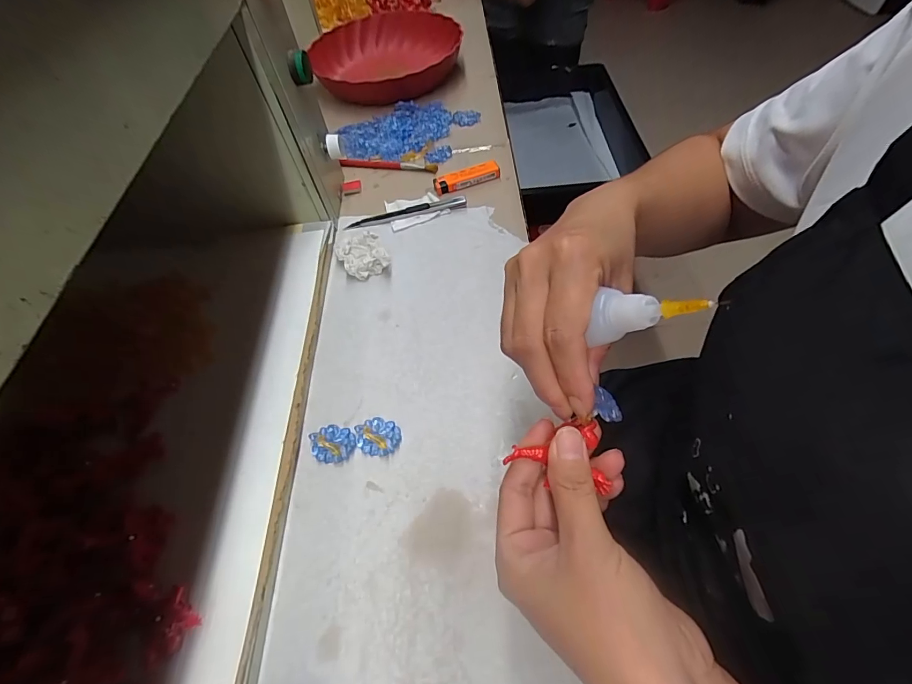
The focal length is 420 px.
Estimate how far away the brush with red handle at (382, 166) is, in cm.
54.4
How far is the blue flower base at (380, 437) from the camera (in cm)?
33.2
